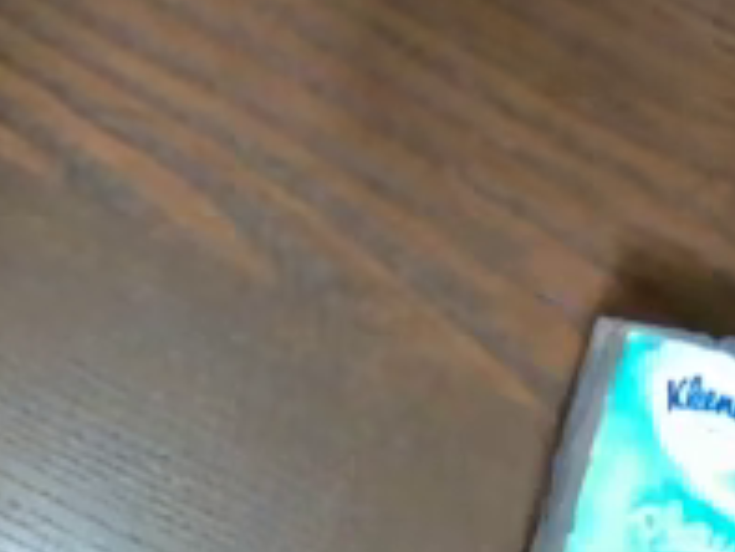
What distance is the spot at pixel <285, 550> from the camera at? Round it.
=> 30 centimeters.
I want to know how far the spot at pixel <617, 430> is from the camera. Round it.
=> 28 centimeters.
From where this photo was taken, how far away is the spot at pixel <98, 460>? Round it.
=> 30 centimeters.
how far between the spot at pixel <98, 460> and the spot at pixel <69, 180>
Round it.
=> 7 centimeters.
How far away does the spot at pixel <69, 180> sit from the point where this was shot? Round it.
=> 30 centimeters.
what is distance of the spot at pixel <147, 520> to the camera
Round it.
=> 30 centimeters.
Is the spot at pixel <255, 177> less than 10 centimeters from the camera? Yes or no?
=> No.
What's the depth to the spot at pixel <606, 326>? Round it.
=> 29 centimeters.
